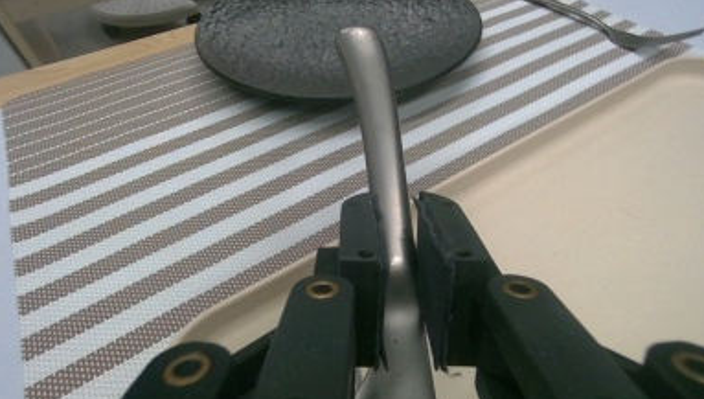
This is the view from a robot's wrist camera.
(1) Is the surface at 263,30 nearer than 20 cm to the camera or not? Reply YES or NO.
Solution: NO
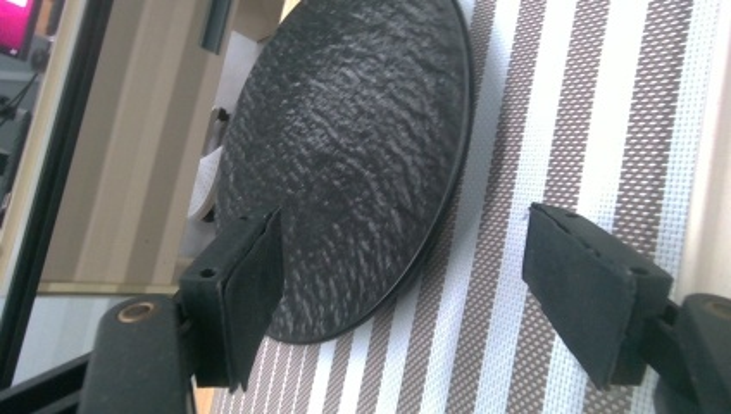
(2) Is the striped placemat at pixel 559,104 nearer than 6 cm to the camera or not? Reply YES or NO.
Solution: NO
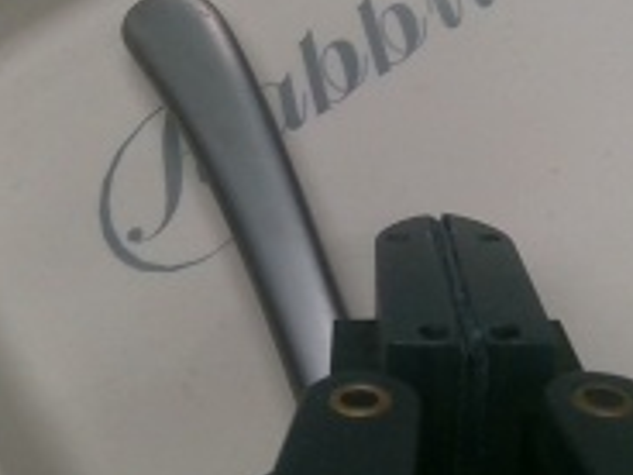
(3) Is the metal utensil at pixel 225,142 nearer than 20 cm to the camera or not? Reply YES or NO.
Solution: YES
